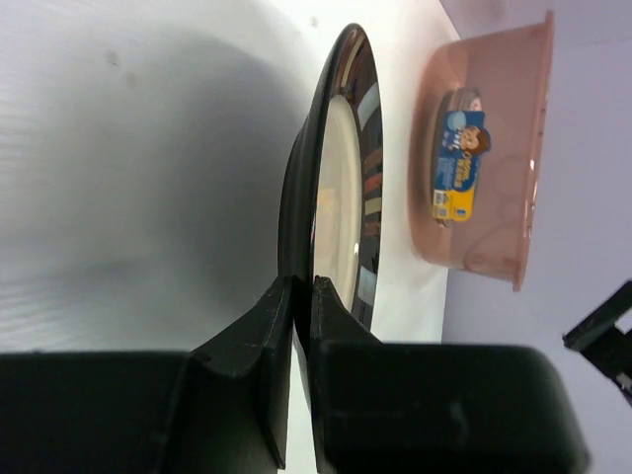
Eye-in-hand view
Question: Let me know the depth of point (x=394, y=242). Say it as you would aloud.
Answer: fifty-two centimetres

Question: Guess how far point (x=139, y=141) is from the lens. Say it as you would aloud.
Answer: eighteen centimetres

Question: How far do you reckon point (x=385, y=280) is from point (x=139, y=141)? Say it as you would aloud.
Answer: thirty-nine centimetres

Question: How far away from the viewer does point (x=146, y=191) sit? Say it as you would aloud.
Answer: nineteen centimetres

